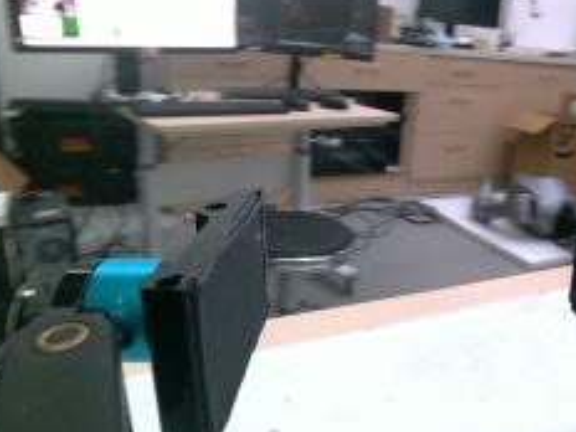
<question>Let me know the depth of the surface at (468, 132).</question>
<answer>314.3 centimeters.</answer>
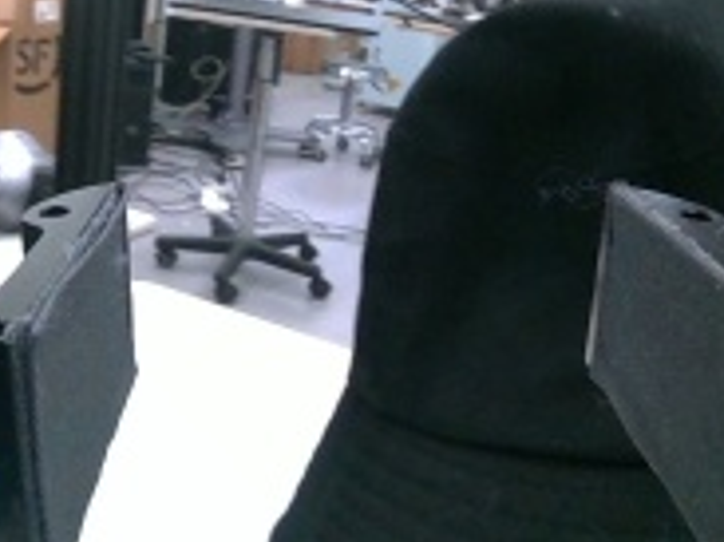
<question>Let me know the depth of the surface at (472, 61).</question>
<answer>25.9 centimeters.</answer>
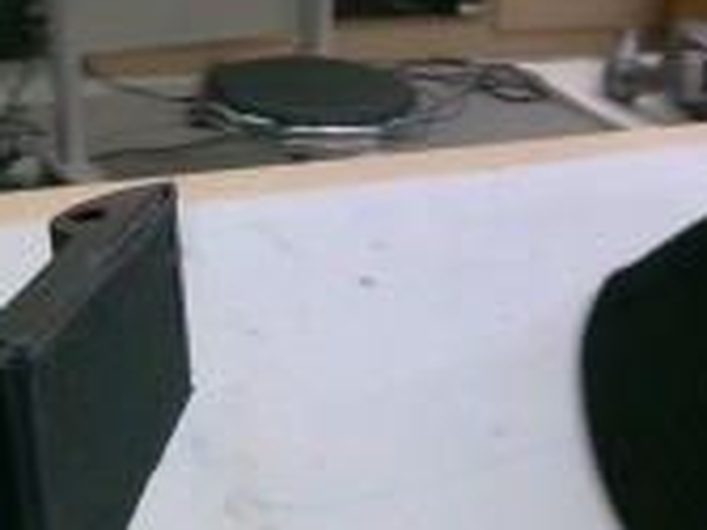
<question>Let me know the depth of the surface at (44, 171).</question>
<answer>192.4 centimeters.</answer>
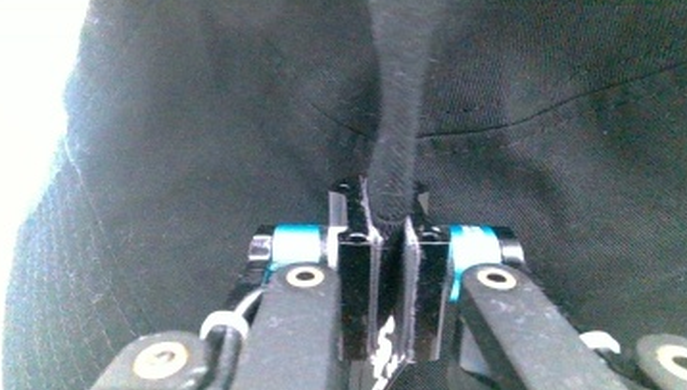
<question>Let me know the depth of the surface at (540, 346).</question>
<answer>6.0 centimeters.</answer>
